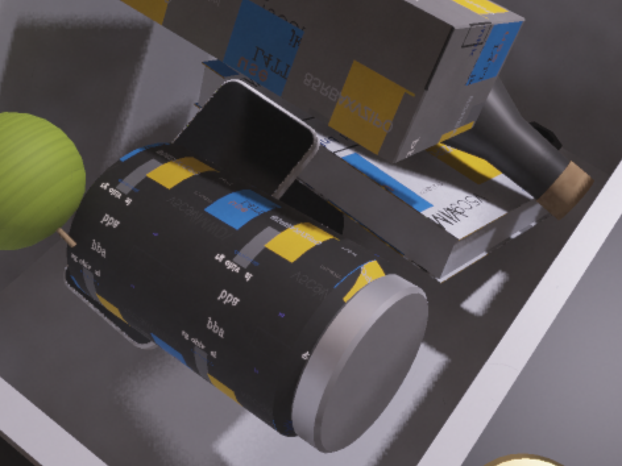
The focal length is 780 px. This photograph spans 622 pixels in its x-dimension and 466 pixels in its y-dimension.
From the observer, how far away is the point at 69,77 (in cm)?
44.5

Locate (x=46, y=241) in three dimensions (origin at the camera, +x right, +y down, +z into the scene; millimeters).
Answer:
(-168, 5, 517)

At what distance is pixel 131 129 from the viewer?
0.52 metres

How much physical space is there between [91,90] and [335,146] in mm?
147

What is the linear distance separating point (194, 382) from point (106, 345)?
60mm

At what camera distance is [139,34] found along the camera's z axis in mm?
472

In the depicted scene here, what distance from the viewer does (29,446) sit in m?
0.24

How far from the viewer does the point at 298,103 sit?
327 mm

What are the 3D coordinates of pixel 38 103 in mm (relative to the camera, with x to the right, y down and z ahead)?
(-147, -71, 438)

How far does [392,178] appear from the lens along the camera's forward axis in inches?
16.98

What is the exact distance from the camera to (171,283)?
13.03 inches

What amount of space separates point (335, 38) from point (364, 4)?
0.061ft

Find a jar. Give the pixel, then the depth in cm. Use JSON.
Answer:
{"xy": [248, 292], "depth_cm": 31.4}

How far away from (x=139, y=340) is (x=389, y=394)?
0.15 metres

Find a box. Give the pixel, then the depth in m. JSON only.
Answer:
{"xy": [298, 1], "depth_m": 0.314}

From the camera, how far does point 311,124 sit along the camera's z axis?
0.46 m
